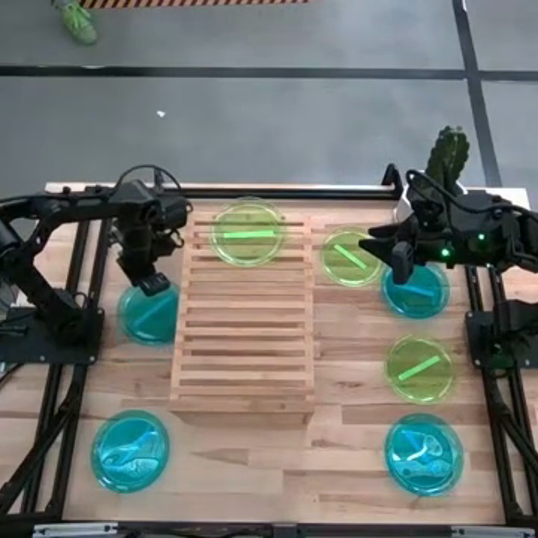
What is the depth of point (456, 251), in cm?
67.9
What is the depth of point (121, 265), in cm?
101.4
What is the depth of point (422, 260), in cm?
71.9
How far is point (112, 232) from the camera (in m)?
1.025
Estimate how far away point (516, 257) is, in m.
0.625
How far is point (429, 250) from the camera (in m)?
0.699
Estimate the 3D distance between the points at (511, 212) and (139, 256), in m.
0.679
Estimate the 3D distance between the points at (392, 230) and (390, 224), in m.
0.010
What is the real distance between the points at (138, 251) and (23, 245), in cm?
27.4
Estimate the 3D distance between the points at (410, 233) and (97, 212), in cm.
51.4
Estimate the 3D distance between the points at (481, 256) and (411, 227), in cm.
13.0
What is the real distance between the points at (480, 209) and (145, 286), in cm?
64.0
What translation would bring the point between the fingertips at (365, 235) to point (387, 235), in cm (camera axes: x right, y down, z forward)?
3.7, 0.0, 0.3
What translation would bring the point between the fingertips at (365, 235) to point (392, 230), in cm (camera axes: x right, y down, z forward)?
4.3, -0.7, -0.4
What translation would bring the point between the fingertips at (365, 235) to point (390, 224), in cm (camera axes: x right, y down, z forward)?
4.0, -1.7, -0.6
